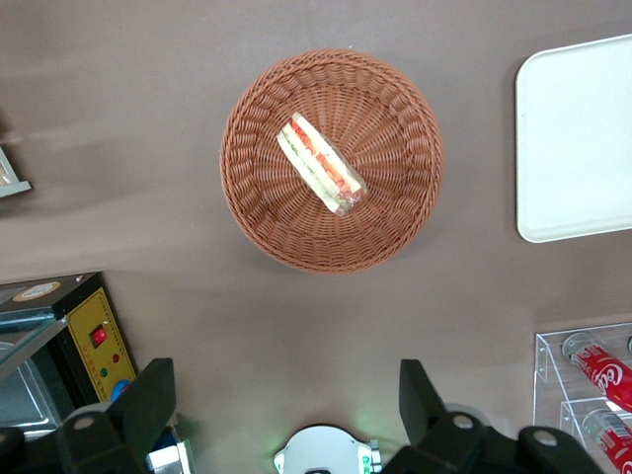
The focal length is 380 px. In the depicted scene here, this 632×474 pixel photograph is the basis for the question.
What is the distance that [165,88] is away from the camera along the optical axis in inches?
20.74

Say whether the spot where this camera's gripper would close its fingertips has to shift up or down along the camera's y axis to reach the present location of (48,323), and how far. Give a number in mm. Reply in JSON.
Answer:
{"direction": "down", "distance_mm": 59}

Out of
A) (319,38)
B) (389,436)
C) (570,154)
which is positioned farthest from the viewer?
(389,436)

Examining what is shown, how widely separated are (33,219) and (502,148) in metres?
0.719

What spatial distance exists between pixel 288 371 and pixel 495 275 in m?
0.386

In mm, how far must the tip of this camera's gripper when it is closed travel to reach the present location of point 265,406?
610

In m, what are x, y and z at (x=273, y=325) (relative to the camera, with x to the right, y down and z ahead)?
(-0.078, 0.141, 0.651)

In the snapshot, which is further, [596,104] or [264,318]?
[264,318]

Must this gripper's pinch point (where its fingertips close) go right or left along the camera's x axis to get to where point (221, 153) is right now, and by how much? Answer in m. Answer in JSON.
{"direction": "left", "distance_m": 0.114}

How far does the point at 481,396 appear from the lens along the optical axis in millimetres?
687

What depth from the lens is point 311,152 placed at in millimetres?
472

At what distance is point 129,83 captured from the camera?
52.6 centimetres

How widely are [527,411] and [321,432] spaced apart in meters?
0.379

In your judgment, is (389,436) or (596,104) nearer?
(596,104)

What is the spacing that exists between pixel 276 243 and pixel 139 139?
24.8cm

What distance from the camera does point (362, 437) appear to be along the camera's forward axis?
28.75 inches

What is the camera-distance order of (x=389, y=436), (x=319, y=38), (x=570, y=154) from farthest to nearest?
(x=389, y=436) → (x=570, y=154) → (x=319, y=38)

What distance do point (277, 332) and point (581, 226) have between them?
0.504 meters

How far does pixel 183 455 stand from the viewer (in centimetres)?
70.3

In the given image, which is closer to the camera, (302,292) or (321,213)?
(321,213)

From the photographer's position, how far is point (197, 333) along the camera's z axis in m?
0.661

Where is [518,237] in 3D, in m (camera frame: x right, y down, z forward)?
(0.307, -0.007, 0.584)

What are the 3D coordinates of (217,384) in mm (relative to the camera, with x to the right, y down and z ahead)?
(-185, 260, 698)

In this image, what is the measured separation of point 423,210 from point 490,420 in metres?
0.453

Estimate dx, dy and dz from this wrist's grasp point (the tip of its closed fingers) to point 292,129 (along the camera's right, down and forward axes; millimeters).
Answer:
(-21, -198, 334)

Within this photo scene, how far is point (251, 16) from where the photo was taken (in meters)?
0.494

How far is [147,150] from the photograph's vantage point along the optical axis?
1.826 ft
